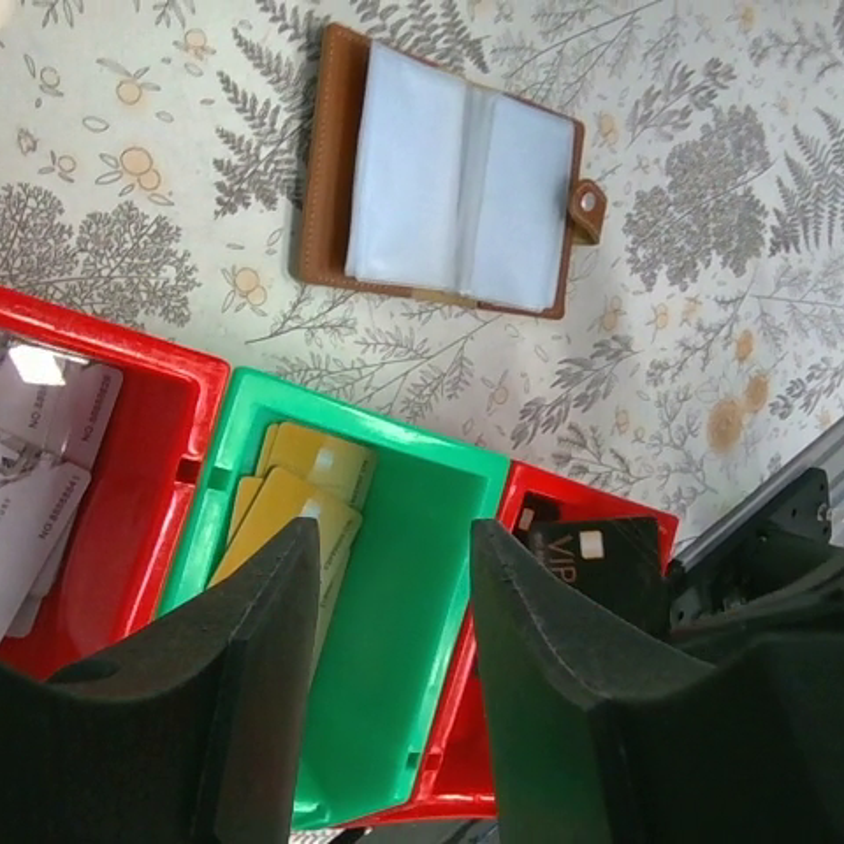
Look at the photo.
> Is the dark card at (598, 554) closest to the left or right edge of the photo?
right
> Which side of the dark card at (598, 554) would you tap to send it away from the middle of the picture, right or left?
left
